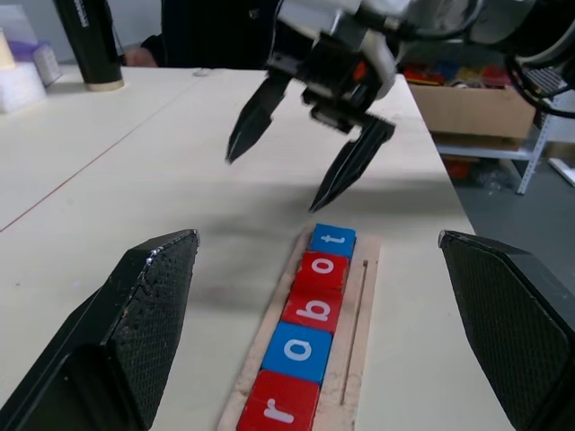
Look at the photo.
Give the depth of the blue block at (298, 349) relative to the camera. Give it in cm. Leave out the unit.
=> 19.0
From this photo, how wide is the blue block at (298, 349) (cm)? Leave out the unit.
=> 3.2
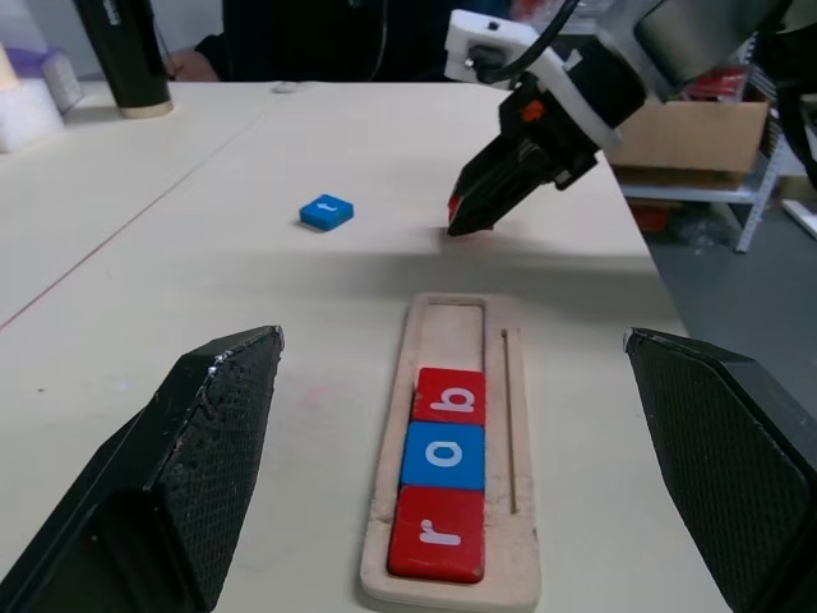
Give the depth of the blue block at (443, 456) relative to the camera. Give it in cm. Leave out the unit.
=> 19.3
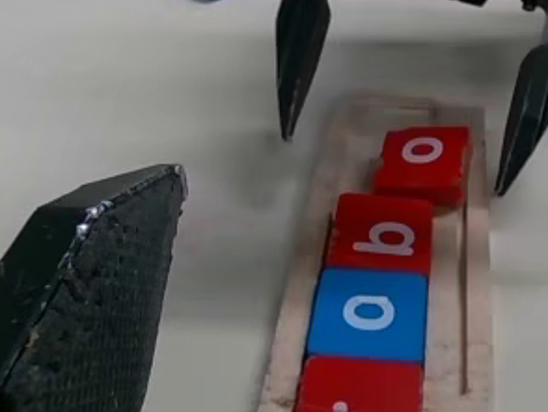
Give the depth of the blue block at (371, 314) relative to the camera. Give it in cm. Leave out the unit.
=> 21.8
